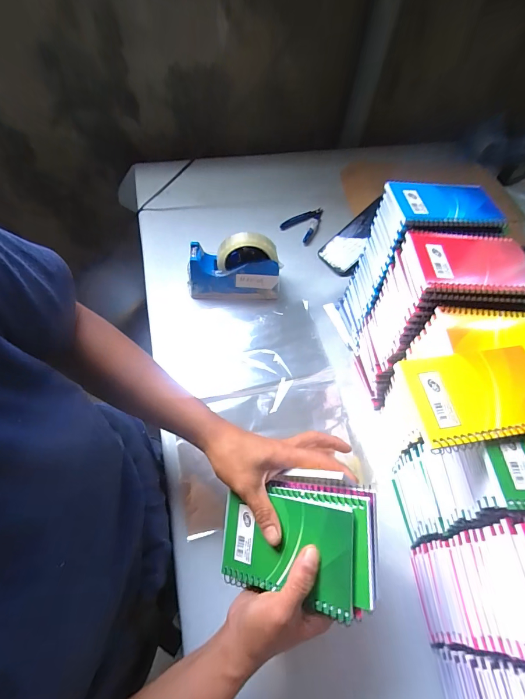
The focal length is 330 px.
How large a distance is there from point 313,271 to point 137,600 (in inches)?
22.60

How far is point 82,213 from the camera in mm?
950

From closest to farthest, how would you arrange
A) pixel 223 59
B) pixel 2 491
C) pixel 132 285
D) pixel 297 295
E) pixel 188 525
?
pixel 2 491 < pixel 188 525 < pixel 297 295 < pixel 223 59 < pixel 132 285

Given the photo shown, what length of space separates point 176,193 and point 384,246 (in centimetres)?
49.2

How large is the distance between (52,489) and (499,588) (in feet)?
1.21

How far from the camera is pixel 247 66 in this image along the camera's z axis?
0.68 metres

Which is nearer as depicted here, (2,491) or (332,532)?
(2,491)

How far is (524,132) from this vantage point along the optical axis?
2.793ft

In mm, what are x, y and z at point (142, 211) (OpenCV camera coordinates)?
(-258, -297, 707)

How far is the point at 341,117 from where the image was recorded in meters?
1.00

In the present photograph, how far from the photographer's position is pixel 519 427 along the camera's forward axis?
0.28 metres

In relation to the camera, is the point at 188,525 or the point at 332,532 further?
the point at 188,525

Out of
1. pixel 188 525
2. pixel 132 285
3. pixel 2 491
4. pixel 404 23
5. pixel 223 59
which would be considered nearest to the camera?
pixel 2 491

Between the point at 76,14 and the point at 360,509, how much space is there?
95.0cm

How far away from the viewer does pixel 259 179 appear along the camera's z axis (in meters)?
0.81

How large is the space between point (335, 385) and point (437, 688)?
1.172 ft

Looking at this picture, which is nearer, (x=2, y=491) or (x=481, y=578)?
(x=2, y=491)

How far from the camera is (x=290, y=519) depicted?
12.04 inches

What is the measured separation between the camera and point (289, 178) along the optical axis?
32.48 inches

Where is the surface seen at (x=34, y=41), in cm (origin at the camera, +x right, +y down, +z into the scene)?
(-45.2, -61.0, 65.2)

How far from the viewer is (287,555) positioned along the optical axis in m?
0.30

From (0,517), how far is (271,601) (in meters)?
0.21

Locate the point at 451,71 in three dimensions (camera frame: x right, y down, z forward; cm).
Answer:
(50.1, -73.7, 87.3)
